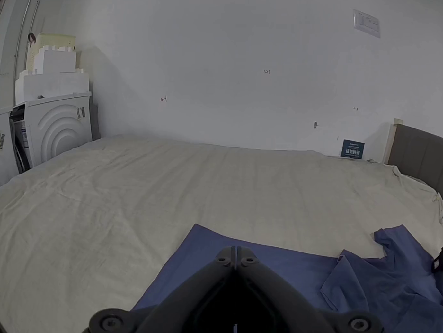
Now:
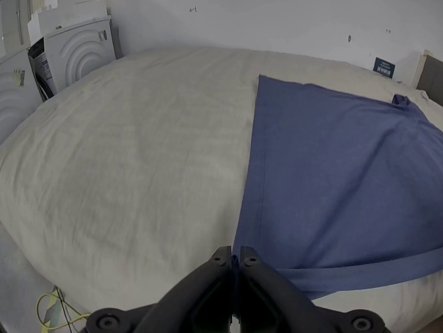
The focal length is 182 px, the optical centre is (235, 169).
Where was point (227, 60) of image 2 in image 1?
[180, 169]
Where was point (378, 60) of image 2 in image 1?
[346, 142]
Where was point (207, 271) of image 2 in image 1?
on the gripper
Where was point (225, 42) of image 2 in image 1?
[192, 135]
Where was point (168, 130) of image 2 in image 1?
[92, 274]
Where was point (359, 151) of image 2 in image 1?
hidden
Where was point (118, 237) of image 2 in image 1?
out of view
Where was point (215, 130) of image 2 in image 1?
[128, 284]
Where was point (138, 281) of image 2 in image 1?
out of view
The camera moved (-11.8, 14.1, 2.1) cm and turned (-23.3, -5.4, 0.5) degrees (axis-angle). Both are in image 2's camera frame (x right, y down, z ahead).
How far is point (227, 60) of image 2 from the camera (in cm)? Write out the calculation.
Same point in image 1: (180, 169)
Lens distortion: too large to triangulate
Depth by eye ≈ 60.6 cm
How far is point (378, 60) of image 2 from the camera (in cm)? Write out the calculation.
Same point in image 1: (346, 142)
Lens distortion: too large to triangulate
Depth by eye ≈ 80.9 cm
